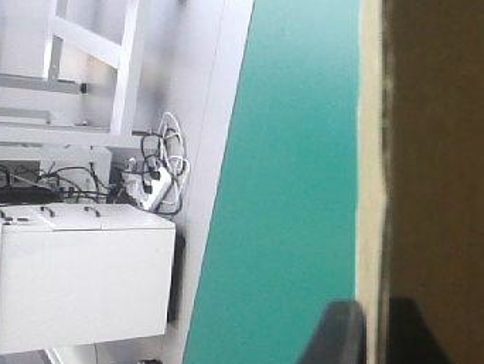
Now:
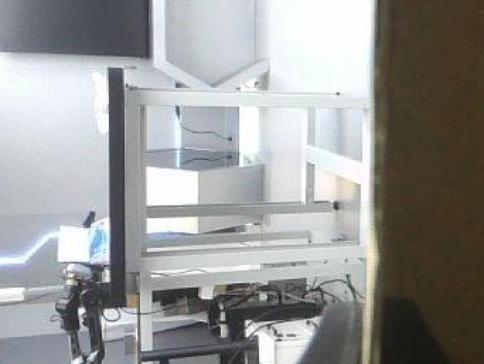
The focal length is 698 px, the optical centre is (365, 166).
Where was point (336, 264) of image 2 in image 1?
[79, 150]
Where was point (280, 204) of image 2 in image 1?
[14, 77]
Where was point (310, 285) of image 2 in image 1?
[45, 170]
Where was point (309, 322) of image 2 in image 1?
[43, 208]
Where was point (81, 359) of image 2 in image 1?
out of view
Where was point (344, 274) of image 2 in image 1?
[88, 161]
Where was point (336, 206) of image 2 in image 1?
[83, 88]
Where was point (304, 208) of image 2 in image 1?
[45, 86]
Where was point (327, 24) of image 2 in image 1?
out of view
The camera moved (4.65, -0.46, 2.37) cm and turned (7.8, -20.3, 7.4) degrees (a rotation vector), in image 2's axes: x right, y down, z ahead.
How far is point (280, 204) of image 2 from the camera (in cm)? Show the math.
Same point in image 1: (14, 77)
Lens distortion: too large to triangulate
Estimated depth ≈ 347.8 cm
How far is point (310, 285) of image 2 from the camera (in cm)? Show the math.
Same point in image 1: (45, 170)
Lens distortion: small
With the camera's turn undone = (45, 170) rotated by (-7.8, 20.3, -7.4) degrees = (318, 285)
Shift in x = 318 - 310 = 8 px, too small to triangulate
Estimated depth ≈ 290.9 cm
